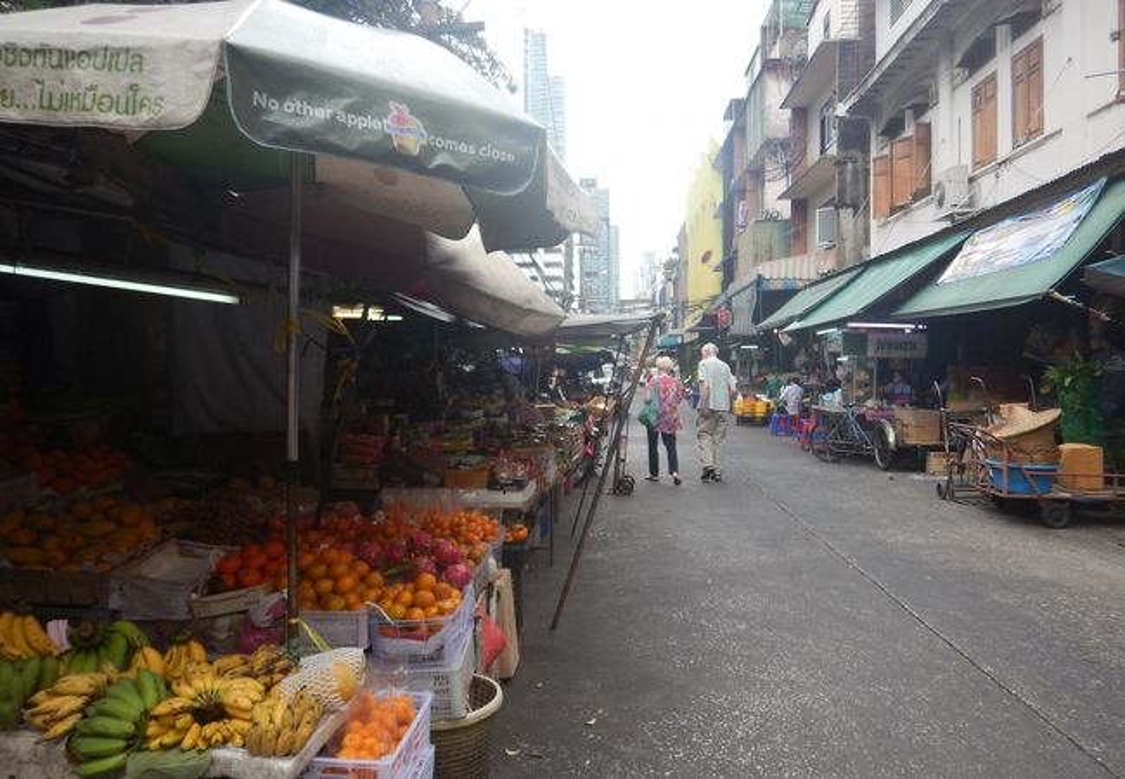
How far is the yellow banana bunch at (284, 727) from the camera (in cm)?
245.1
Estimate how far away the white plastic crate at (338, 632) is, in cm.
346.7
